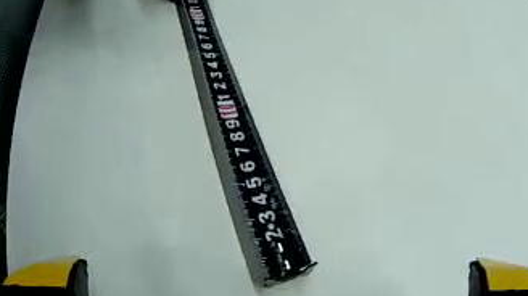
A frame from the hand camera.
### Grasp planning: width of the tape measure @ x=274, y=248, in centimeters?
~2.7 centimeters

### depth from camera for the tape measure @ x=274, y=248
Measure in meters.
~0.147 meters

